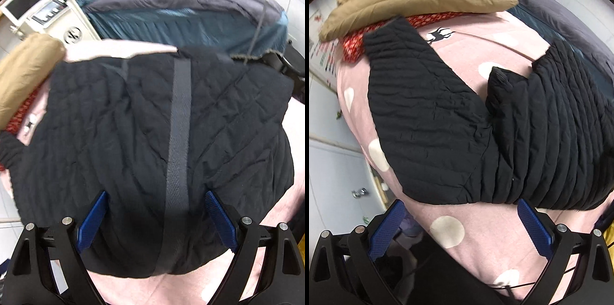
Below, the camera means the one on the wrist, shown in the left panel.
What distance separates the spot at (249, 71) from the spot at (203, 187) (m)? About 0.112m.
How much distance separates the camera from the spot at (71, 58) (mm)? It's 403mm away.
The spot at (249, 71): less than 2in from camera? No.
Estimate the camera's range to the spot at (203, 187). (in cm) Looks like 10.6cm.
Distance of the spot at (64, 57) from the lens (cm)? Its depth is about 42.3cm.
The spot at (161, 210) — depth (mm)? Maybe 106mm.
